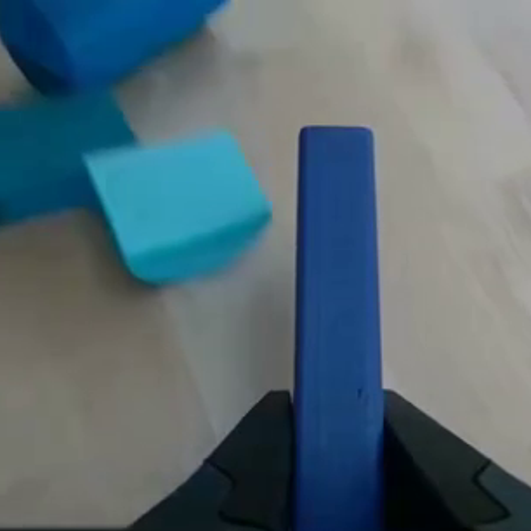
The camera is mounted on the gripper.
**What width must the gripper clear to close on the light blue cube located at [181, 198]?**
36 millimetres

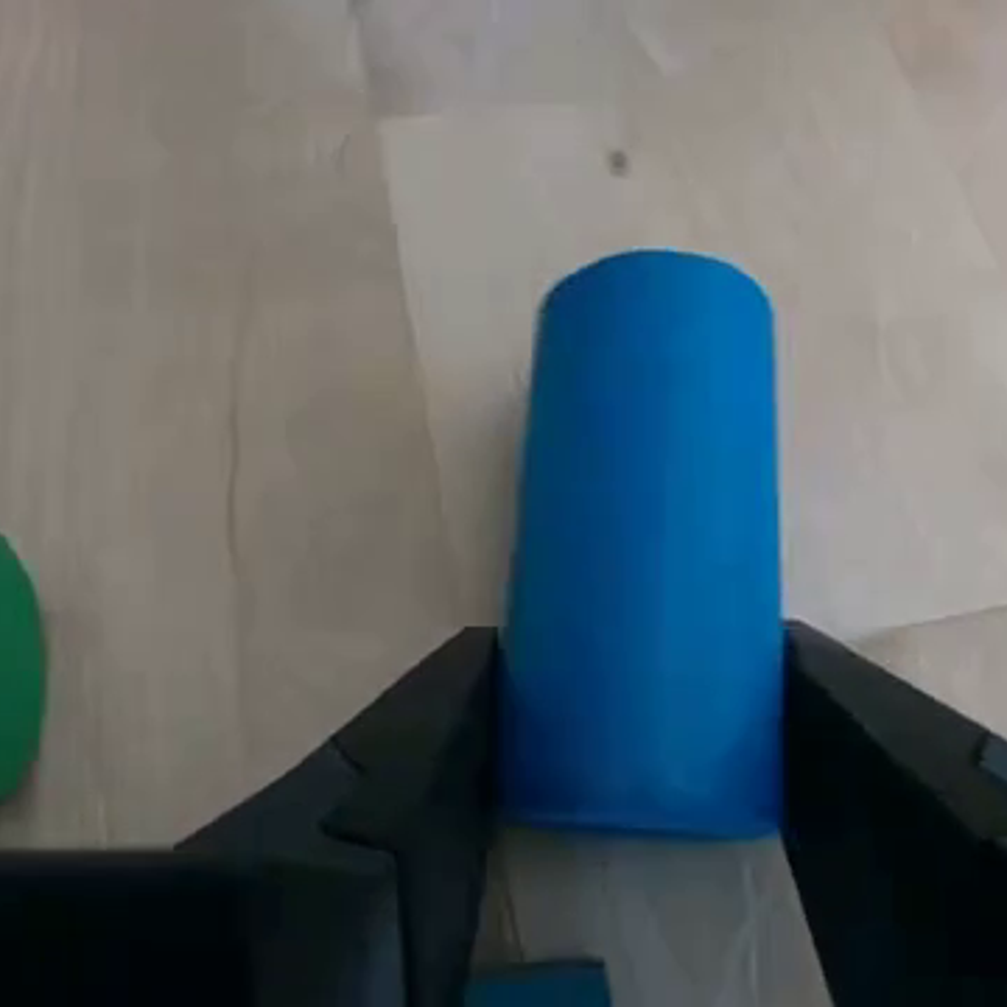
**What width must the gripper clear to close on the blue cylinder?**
28 millimetres

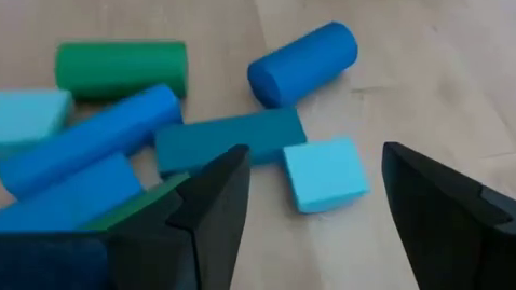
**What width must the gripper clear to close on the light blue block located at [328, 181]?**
36 millimetres

